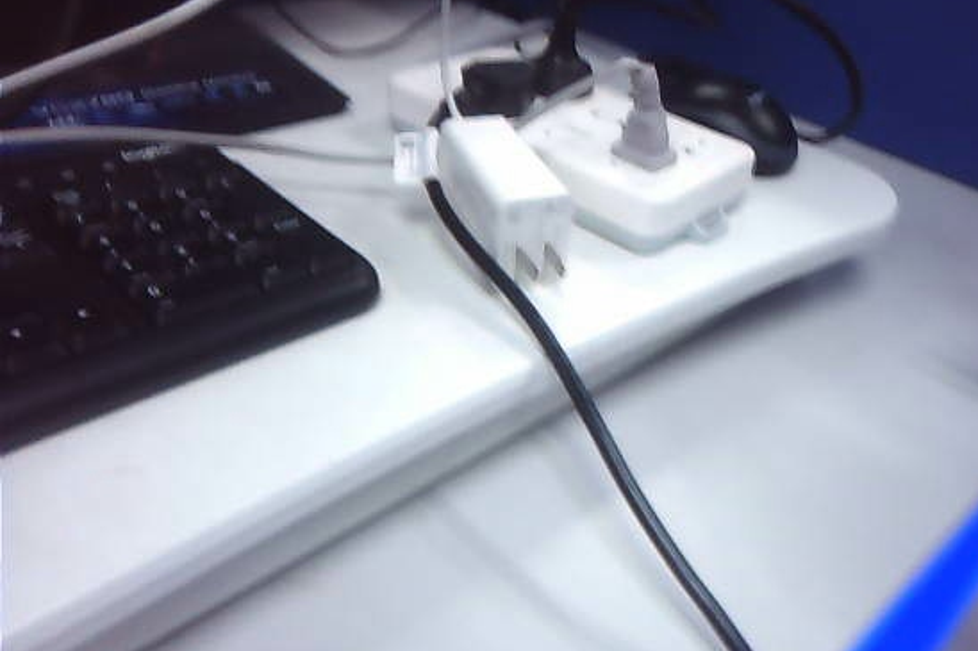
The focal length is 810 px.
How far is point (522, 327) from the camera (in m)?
0.318
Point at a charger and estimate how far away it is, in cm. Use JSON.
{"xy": [505, 197], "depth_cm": 31.0}
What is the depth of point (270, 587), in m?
0.271
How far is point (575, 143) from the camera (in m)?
0.387
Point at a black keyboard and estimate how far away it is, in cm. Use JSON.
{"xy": [156, 264], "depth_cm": 28.8}
